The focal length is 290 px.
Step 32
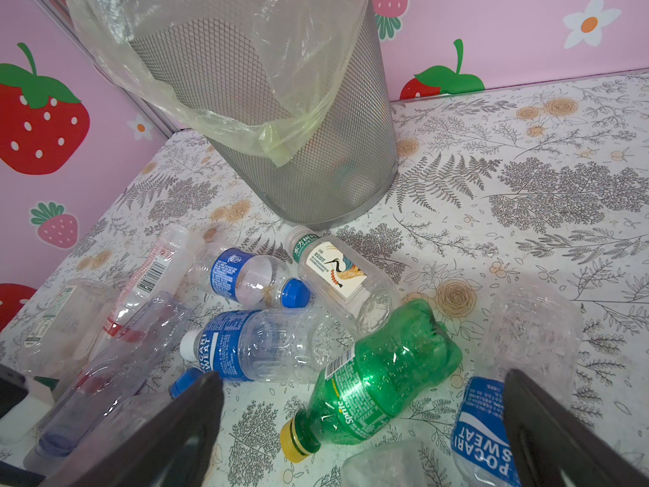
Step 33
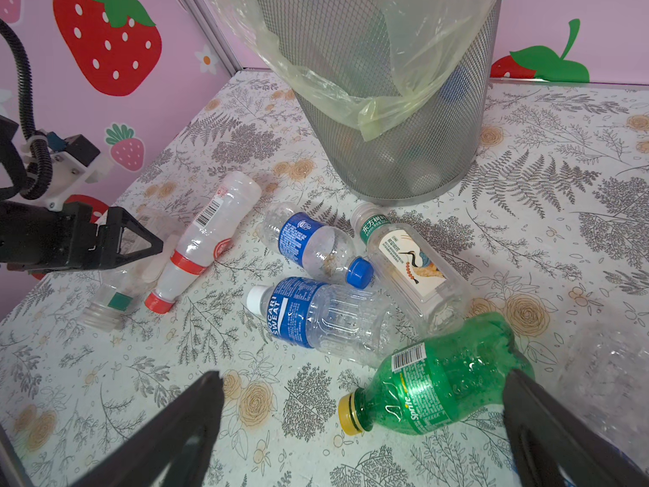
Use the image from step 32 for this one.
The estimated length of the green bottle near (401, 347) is 15cm.
